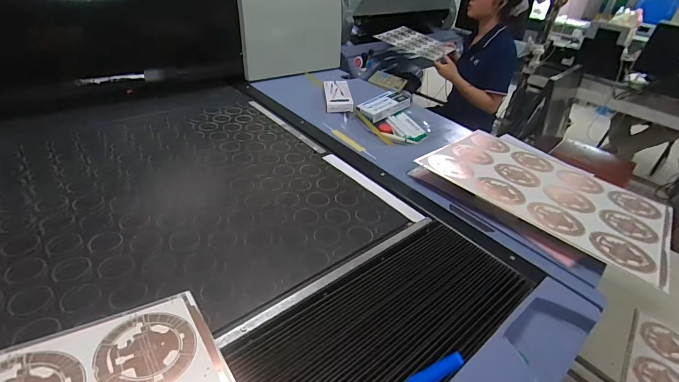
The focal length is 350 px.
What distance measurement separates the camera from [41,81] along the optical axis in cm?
101.1

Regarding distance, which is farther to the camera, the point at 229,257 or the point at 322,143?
the point at 322,143

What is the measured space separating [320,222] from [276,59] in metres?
0.701

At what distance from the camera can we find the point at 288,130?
32.05 inches

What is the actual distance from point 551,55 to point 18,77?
2.700 meters

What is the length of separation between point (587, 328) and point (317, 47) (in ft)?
3.323

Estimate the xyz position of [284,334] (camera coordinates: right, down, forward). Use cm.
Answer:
(-6.3, 16.6, 40.4)

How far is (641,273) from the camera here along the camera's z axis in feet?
1.625

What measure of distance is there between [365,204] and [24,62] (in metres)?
1.041

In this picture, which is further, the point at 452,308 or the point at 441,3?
the point at 441,3

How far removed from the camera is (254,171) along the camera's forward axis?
26.37 inches

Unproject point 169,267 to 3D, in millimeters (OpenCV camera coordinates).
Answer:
(-229, 103, 469)

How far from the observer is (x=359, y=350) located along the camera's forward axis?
39.9cm

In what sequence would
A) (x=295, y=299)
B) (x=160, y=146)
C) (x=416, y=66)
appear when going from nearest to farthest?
(x=295, y=299), (x=160, y=146), (x=416, y=66)

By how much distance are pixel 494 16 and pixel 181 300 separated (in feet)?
5.392

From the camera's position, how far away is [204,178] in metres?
0.640

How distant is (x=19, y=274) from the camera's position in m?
0.443

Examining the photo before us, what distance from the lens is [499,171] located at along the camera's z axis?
70.5 cm

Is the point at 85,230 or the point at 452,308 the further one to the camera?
the point at 85,230

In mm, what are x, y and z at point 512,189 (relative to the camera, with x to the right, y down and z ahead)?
(320, -3, 645)

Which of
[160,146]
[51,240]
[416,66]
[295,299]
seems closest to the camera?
[295,299]

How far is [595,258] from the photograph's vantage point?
520 mm

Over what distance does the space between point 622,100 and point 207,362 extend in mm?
2612
